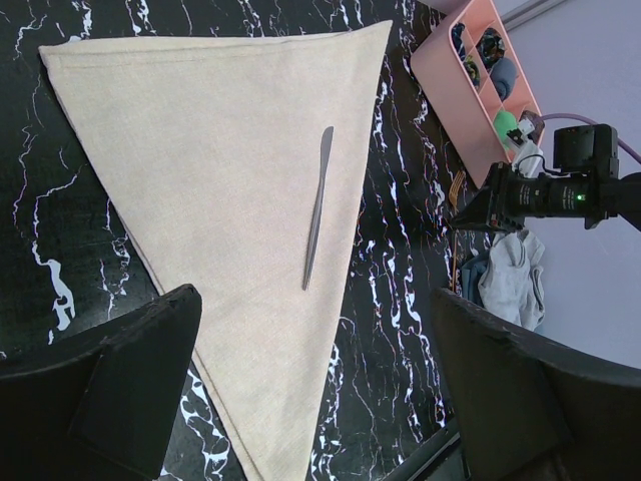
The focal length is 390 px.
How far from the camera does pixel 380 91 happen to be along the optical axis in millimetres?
587

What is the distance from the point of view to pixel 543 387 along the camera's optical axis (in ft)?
0.246

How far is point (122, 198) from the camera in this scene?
12.69 inches

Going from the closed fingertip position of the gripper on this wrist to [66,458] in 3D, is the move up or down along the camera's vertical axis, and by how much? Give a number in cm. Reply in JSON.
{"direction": "down", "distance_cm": 2.0}

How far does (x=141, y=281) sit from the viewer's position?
327 millimetres

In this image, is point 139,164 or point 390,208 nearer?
point 139,164

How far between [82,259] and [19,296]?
0.047 meters

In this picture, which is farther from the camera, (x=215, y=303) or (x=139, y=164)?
(x=215, y=303)

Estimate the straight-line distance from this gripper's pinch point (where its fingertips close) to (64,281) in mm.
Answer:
238

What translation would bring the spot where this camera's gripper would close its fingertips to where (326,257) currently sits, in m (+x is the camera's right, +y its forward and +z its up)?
(0.007, 0.311, 0.004)

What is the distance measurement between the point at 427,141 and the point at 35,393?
662mm

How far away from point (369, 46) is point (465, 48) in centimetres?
21.3

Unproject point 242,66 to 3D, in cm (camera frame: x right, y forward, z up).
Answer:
(-8.6, 42.3, 19.3)

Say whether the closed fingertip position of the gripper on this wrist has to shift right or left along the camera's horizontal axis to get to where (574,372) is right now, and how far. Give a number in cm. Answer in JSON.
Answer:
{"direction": "right", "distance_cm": 4.8}

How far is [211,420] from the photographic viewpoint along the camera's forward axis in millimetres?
350

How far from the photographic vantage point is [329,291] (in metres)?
0.456

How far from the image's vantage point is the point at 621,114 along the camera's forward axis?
719 mm

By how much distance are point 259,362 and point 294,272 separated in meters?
0.102

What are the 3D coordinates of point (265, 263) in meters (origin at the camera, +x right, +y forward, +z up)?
(-0.058, 0.408, -0.020)

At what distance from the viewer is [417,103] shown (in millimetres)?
651

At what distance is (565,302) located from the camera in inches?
32.74

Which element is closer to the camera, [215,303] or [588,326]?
[215,303]

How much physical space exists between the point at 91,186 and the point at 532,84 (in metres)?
0.858

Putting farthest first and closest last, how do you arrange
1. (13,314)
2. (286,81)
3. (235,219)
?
1. (286,81)
2. (235,219)
3. (13,314)

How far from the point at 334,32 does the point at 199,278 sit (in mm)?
389

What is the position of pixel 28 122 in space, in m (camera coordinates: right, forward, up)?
(-0.219, 0.288, 0.091)

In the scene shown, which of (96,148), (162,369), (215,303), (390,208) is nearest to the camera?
(162,369)
